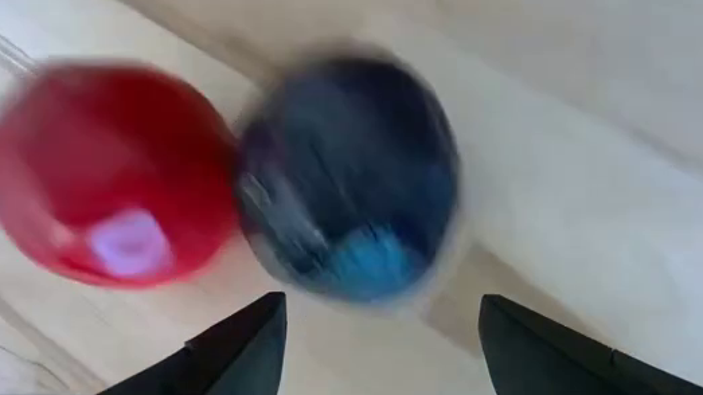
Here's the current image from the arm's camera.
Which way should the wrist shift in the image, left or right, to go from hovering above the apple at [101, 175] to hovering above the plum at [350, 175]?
right
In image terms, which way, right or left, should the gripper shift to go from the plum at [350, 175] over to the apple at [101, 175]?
left
